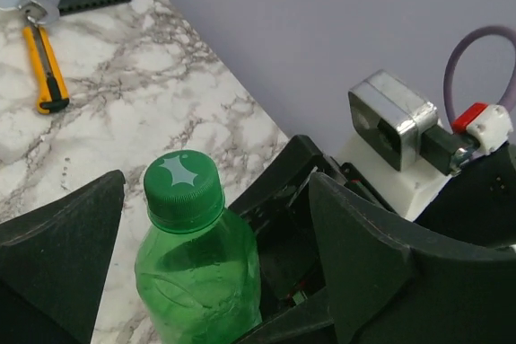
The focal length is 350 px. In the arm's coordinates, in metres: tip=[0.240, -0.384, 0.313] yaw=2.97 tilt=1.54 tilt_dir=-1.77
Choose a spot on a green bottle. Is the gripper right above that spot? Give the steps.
Green bottle: pixel (197, 277)
Spot straight below the gripper: (45, 305)
Gap right in the image ≈ 0.008 m
Gap up in the image ≈ -0.033 m (measured parallel to the ground, though from here the point appears above the landing spot)
Image right, in the arm's axes = (cos(yaw), sin(yaw)) = (cos(2.97), sin(2.97)) = (-0.985, 0.171)
Image up, in the arm's axes = (-sin(yaw), cos(yaw)) = (-0.171, -0.985)
Move = gap right × image right + gap up × image up = 0.008 × (-0.985, 0.171) + (-0.033) × (-0.171, -0.985) = (-0.002, 0.034) m
New position = tip + move = (0.240, -0.384) + (-0.002, 0.034) = (0.238, -0.350) m
Length of the move = √((-0.002)² + 0.034²) = 0.034 m
Lined up (within 0.02 m)? 0.034 ≥ 0.02, so no
